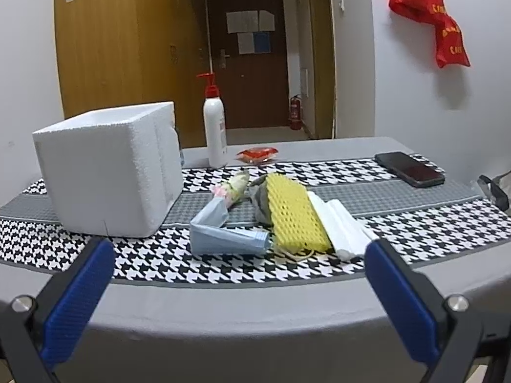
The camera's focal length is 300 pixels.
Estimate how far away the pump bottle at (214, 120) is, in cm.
63.1
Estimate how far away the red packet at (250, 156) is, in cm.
70.0
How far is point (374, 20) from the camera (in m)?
1.33
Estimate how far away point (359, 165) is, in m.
0.59
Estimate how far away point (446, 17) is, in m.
1.21
